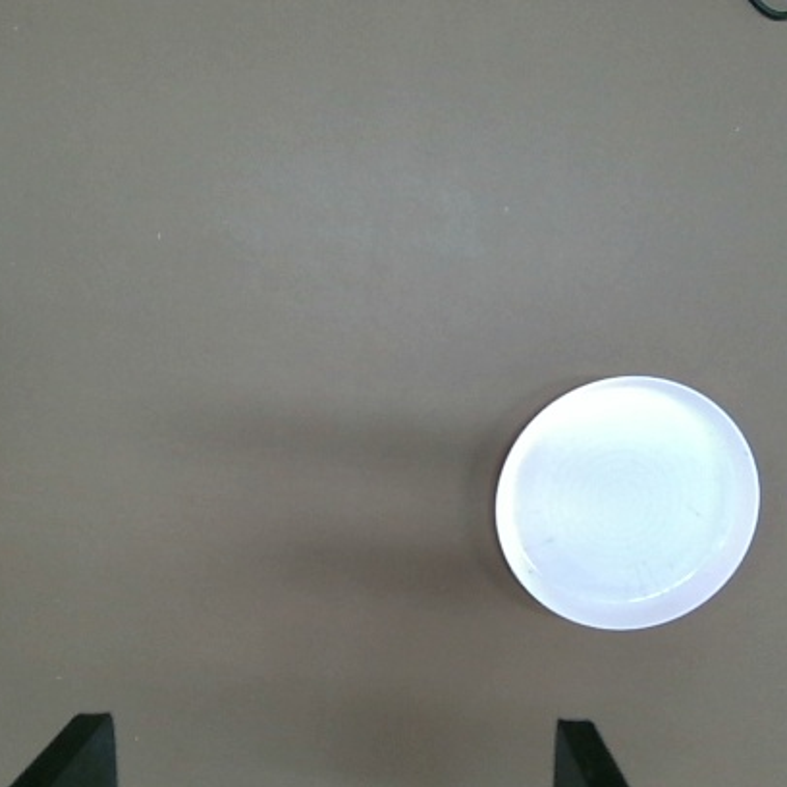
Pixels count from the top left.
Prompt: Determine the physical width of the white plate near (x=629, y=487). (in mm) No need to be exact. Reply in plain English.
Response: Somewhere near 185mm.

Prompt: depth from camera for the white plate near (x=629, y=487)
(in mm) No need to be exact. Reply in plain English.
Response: The white plate near (x=629, y=487) sits about 538mm away.

